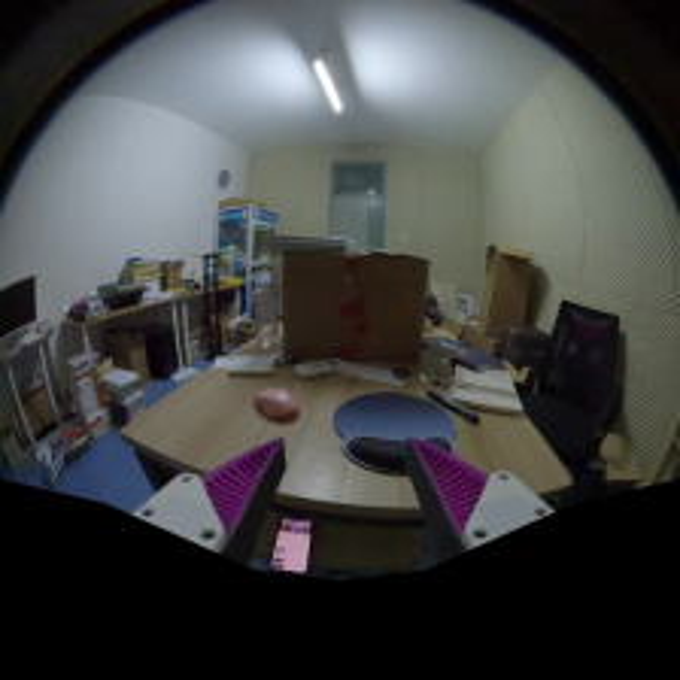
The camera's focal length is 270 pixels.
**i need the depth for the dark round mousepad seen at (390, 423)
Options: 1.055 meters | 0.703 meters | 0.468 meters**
0.468 meters

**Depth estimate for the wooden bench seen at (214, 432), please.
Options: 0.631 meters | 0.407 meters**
0.407 meters

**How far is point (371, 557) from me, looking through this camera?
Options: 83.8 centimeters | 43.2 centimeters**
43.2 centimeters

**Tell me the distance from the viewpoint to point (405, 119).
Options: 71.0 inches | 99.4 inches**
99.4 inches

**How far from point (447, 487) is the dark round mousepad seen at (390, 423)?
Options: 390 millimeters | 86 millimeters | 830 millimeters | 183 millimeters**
390 millimeters

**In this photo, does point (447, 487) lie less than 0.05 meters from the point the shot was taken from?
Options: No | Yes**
No

